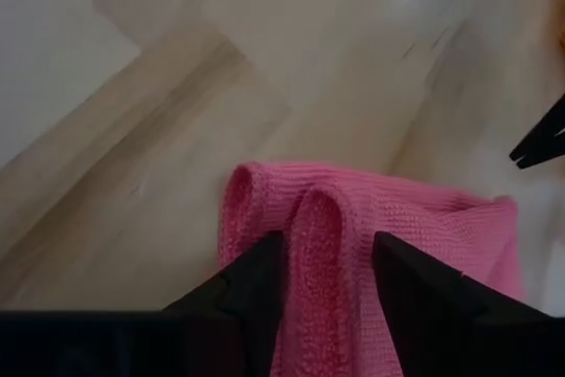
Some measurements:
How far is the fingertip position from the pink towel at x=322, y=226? 1.0 centimetres
